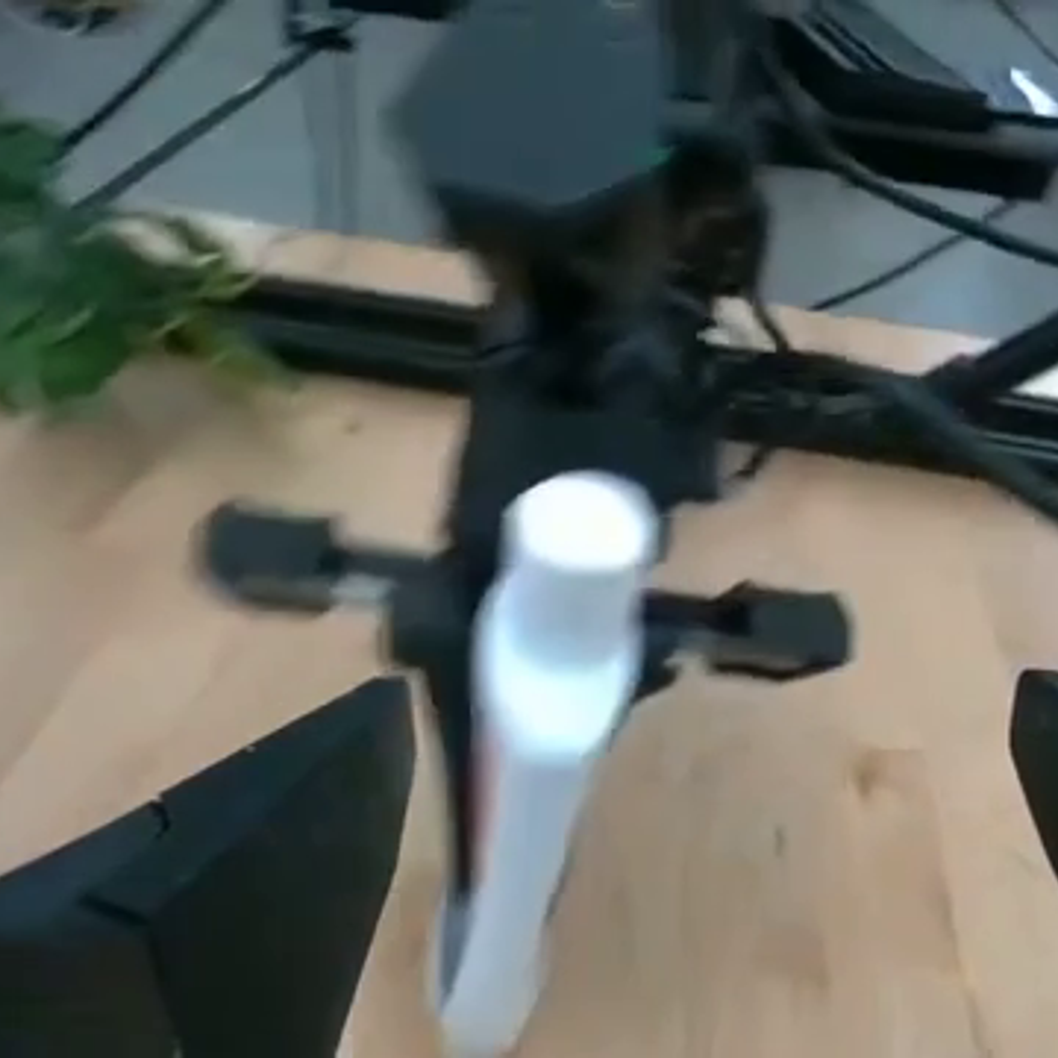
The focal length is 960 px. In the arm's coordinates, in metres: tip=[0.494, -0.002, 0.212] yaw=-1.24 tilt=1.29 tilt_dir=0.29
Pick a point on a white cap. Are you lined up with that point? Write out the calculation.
White cap: at (583, 518)
Where the gripper would land, going straight down: below the picture
Error right in the picture ~ -0.014 m
Error up in the picture ~ 0.067 m
Picture right, in the arm's axes = (cos(yaw), sin(yaw)) = (cos(-1.24), sin(-1.24)) = (0.325, -0.946)
Picture up, in the arm's axes = (-sin(yaw), cos(yaw)) = (0.946, 0.325)
Move = error right * picture right + error up * picture up = -0.014 * (0.325, -0.946) + 0.067 * (0.946, 0.325) = (0.059, 0.035) m
Goal = tip + move = (0.494, -0.002) + (0.059, 0.035) = (0.553, 0.033) m
Length of the move = sqrt(0.059**2 + 0.035**2) = 0.069 m
Lined up (within 0.02 m)? 0.069 >= 0.02, so no
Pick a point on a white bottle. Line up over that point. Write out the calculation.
White bottle: at (556, 621)
Where the gripper would land, going straight down: below the picture
Error right in the picture ~ -0.017 m
Error up in the picture ~ 0.055 m
Picture right, in the arm's axes = (cos(yaw), sin(yaw)) = (cos(-1.24), sin(-1.24)) = (0.325, -0.946)
Picture up, in the arm's axes = (-sin(yaw), cos(yaw)) = (0.946, 0.325)
Move = error right * picture right + error up * picture up = -0.017 * (0.325, -0.946) + 0.055 * (0.946, 0.325) = (0.047, 0.034) m
Goal = tip + move = (0.494, -0.002) + (0.047, 0.034) = (0.541, 0.032) m
Length of the move = sqrt(0.047**2 + 0.034**2) = 0.058 m
Already lined up (within 0.02 m)? 0.058 >= 0.02, so no
